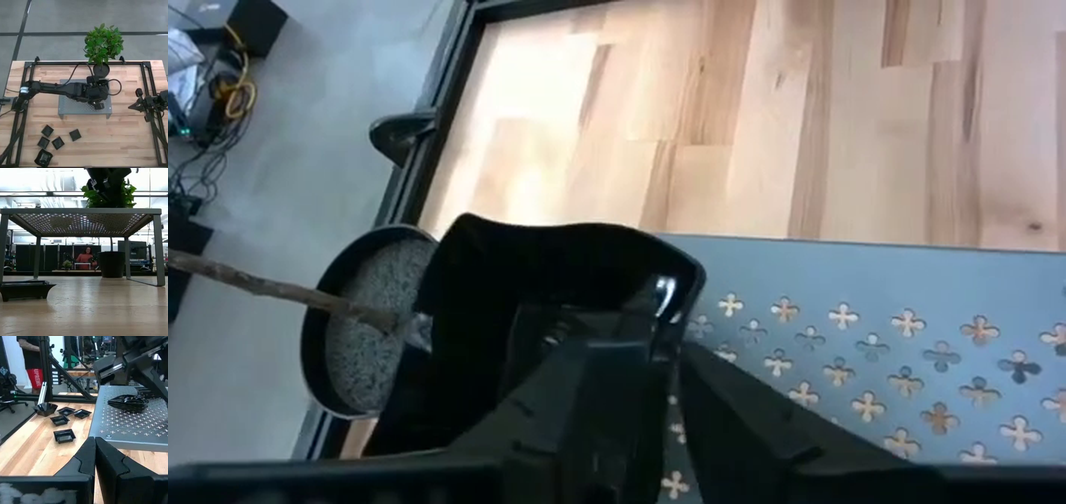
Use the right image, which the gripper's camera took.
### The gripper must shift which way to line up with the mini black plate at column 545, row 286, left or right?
Left

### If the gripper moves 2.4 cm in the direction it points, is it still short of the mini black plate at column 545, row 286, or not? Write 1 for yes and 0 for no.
1

